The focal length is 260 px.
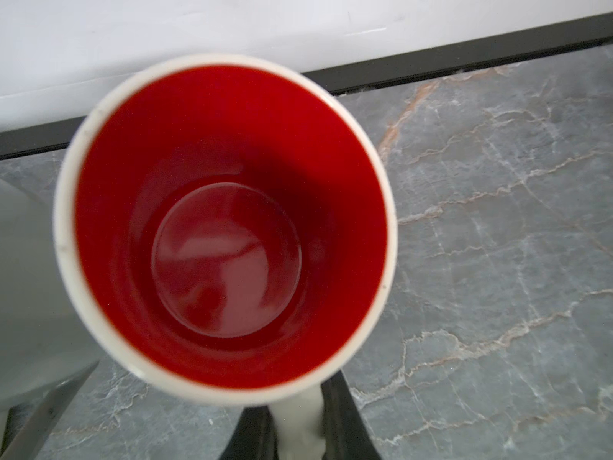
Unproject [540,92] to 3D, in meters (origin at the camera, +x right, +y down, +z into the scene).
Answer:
(0.148, -0.082, 0.168)

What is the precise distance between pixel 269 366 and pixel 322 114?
66 millimetres

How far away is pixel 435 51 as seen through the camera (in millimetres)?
197

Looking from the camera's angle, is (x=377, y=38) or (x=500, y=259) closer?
(x=500, y=259)

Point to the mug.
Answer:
(229, 222)

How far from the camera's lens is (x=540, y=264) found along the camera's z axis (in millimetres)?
145

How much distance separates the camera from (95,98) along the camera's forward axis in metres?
0.191

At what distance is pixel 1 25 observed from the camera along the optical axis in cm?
14.1

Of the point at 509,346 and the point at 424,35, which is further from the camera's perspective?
the point at 424,35

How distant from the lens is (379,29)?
179 mm

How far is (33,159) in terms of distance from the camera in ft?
0.565

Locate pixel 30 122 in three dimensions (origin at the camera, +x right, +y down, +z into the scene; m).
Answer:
(-0.221, -0.080, 0.198)

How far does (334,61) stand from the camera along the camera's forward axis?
19.4 cm

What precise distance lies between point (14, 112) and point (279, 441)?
0.929 ft

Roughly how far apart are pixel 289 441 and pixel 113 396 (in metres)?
0.125

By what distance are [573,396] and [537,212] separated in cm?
8.8

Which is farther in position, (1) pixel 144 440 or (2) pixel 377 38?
(2) pixel 377 38

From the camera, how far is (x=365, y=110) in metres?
0.169
